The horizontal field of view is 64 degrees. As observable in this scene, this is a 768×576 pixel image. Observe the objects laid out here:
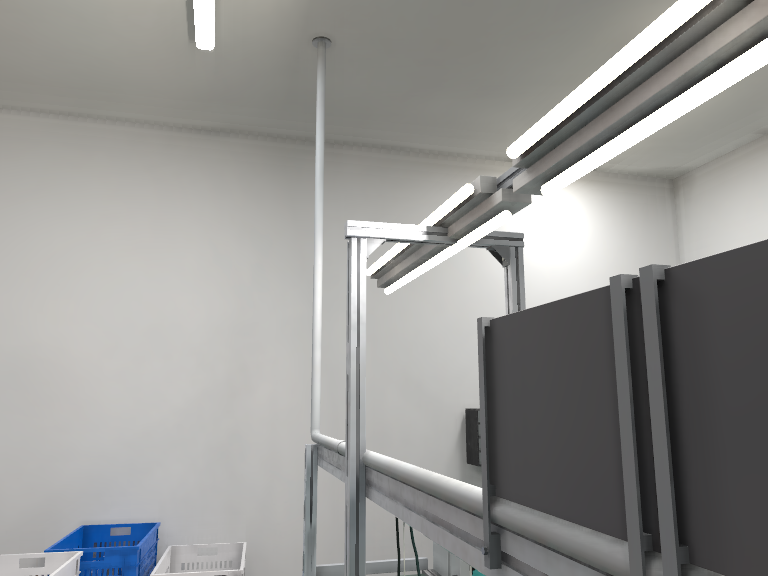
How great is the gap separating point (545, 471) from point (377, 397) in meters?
2.71

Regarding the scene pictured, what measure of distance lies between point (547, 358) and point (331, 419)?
2.69 meters

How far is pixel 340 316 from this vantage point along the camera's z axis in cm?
334.6

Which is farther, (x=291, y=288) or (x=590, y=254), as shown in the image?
(x=590, y=254)

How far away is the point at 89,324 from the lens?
3.01 m

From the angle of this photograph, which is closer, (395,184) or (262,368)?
(262,368)

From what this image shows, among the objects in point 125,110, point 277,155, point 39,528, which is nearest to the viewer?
point 39,528

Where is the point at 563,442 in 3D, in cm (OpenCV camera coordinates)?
(18.3, 15.7, 62.1)

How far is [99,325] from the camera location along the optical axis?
3021 millimetres

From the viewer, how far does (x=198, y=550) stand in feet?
9.72

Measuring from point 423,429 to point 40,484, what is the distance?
189.1cm

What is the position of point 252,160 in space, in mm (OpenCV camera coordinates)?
(-725, -703, 3369)

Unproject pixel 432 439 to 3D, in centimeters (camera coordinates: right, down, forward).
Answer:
(26.7, 83.4, 336.1)

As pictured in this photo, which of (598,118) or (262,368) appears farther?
(262,368)

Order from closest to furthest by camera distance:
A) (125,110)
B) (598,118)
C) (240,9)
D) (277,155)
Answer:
(598,118) → (240,9) → (125,110) → (277,155)

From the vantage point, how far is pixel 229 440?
3086mm

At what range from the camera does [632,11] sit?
2320 mm

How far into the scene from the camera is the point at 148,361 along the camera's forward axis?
305.1cm

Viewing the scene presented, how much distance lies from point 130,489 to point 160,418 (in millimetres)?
352

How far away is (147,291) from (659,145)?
2965 mm

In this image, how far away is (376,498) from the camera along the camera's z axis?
1.34 m

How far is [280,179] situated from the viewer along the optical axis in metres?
3.39

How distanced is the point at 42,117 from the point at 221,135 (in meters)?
0.89
